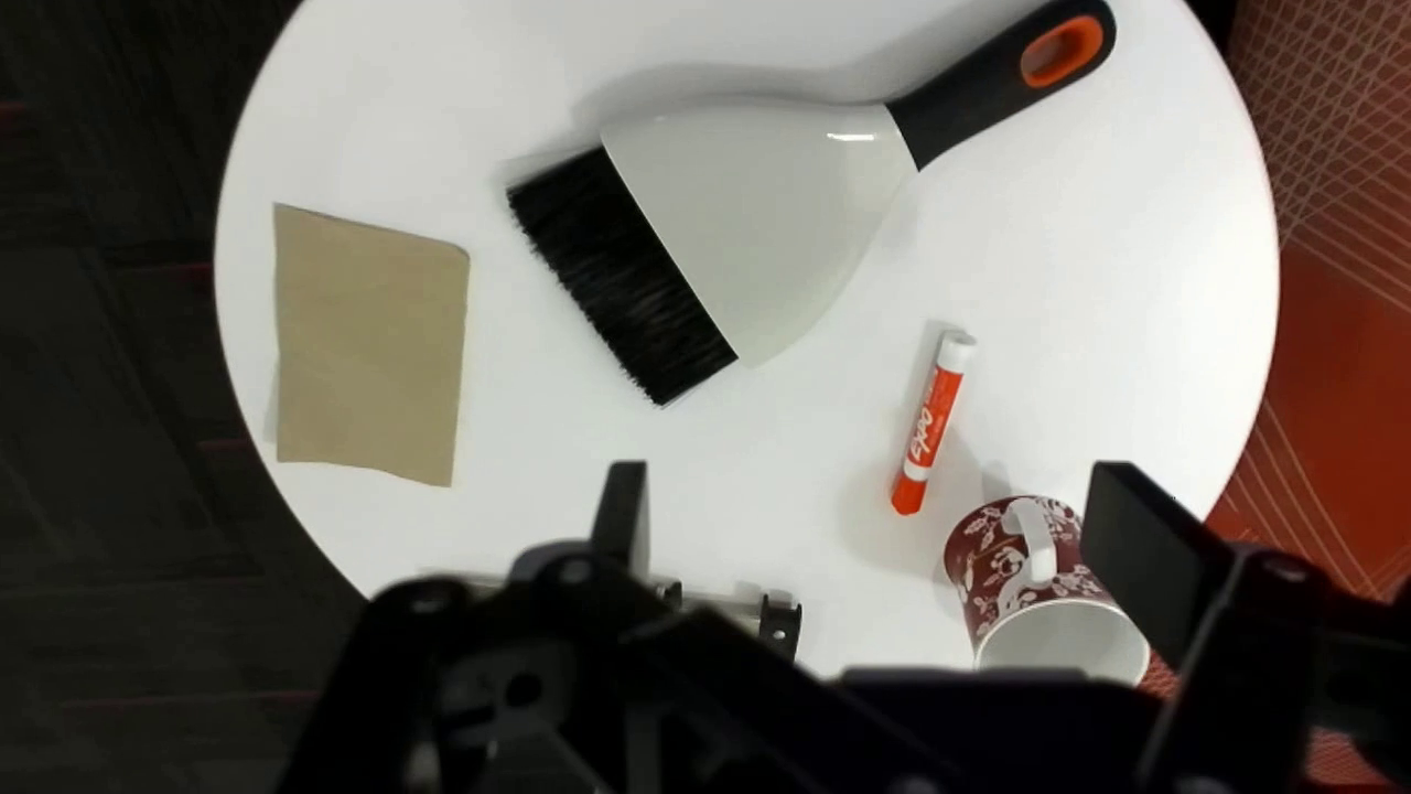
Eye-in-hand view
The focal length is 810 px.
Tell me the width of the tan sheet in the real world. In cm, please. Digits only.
10.8
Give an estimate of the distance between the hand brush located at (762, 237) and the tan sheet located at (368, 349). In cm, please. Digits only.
24.3
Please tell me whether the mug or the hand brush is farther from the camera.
mug
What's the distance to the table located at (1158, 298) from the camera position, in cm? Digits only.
43.3
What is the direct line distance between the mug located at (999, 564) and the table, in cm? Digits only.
16.7
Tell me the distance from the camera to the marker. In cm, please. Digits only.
45.7
